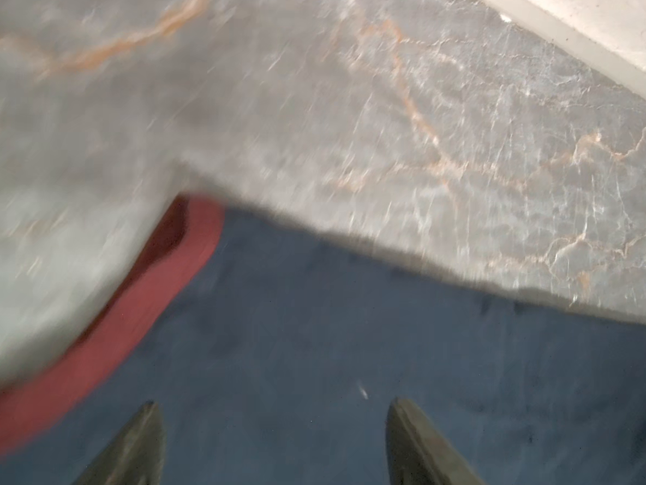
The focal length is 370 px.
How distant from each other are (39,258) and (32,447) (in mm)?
70

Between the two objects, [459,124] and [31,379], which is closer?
[31,379]

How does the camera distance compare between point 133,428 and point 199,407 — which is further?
point 199,407

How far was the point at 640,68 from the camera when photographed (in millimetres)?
302

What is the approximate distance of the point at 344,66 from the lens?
7.42 inches

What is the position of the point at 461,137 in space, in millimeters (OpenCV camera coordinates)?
(80, -58, 226)

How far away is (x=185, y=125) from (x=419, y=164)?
12.9 centimetres

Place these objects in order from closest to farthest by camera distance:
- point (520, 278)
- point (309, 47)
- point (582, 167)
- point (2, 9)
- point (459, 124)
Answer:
point (2, 9), point (309, 47), point (459, 124), point (520, 278), point (582, 167)

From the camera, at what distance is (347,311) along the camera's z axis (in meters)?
0.20

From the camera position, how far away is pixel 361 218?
0.647 ft

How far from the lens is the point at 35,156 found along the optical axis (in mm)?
129

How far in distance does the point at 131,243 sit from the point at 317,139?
99 mm

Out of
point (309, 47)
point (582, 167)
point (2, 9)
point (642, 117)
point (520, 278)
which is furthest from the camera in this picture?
point (642, 117)

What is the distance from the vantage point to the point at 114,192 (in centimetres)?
14.3

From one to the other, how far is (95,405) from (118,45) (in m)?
0.14

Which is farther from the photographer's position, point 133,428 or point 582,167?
point 582,167

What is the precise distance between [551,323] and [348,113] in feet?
0.63

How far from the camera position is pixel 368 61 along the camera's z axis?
0.638 feet

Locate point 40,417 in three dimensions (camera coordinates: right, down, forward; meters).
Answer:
(-0.107, 0.062, 0.129)

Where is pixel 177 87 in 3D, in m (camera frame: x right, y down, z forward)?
(-0.065, -0.064, 0.152)

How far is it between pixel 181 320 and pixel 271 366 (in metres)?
0.05

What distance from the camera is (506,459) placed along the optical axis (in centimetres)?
25.3

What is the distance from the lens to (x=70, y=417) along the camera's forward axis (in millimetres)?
141
